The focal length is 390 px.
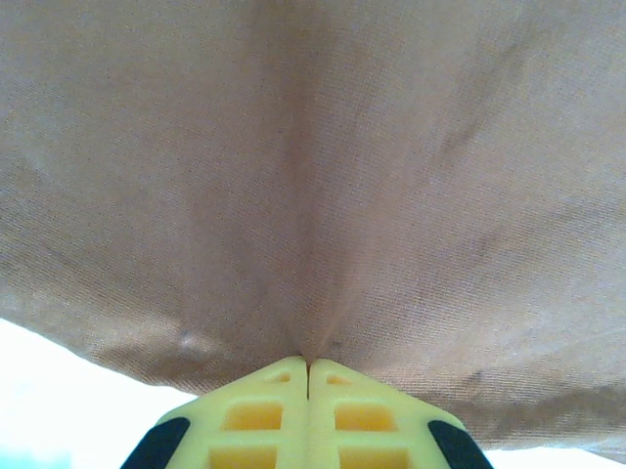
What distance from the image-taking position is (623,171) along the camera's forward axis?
9.5cm

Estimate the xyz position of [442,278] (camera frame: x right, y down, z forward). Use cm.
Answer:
(3.4, 1.0, 9.7)

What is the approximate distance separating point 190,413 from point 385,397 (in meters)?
0.035

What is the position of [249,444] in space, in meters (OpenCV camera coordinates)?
(-0.009, 0.032, 0.059)

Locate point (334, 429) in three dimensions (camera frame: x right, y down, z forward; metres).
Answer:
(0.004, 0.031, 0.061)

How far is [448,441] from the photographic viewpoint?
0.058 meters

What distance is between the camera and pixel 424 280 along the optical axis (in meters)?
0.097

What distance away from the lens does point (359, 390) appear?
7.4 cm

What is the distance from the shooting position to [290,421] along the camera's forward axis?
0.209 feet

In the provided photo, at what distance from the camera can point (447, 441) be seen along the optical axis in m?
0.058

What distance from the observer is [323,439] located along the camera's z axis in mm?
59

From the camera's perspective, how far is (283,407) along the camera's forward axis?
6.9 centimetres

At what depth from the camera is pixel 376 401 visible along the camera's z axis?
71 millimetres

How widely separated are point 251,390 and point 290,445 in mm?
19
